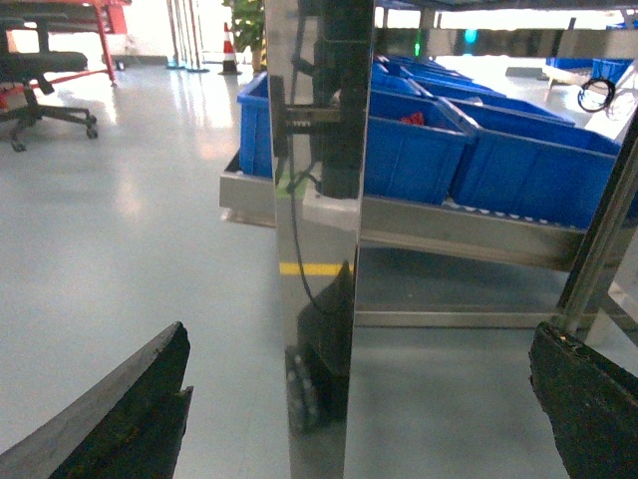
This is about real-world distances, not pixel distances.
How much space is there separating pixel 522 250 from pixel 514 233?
0.056 m

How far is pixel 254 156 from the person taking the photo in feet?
2.758

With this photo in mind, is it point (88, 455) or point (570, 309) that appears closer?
point (88, 455)

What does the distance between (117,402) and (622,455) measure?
0.302 ft

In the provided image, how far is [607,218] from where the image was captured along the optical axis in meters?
0.783

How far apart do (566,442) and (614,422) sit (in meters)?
0.019

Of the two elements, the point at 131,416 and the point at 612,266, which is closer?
the point at 131,416

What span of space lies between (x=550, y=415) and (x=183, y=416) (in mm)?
86

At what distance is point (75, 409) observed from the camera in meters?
0.070

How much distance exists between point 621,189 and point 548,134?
17.65 inches

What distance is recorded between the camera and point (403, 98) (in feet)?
3.540

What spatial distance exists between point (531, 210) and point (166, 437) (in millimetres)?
974

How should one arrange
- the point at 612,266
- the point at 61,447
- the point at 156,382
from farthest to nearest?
the point at 612,266 → the point at 156,382 → the point at 61,447

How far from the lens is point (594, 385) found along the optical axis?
0.079 m

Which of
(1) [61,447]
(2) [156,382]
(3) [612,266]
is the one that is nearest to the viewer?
(1) [61,447]

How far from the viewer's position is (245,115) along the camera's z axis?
0.805m

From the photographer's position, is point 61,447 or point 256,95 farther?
point 256,95

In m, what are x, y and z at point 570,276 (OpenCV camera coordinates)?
(0.551, 0.064, 0.898)

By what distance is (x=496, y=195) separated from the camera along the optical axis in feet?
2.911

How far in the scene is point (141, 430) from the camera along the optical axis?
3.03 inches

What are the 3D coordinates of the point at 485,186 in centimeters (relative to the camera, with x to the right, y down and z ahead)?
(34.8, -13.7, 87.4)

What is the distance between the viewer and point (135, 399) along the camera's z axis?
7.5cm

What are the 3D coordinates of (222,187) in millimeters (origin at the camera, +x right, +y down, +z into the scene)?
(-209, -125, 814)
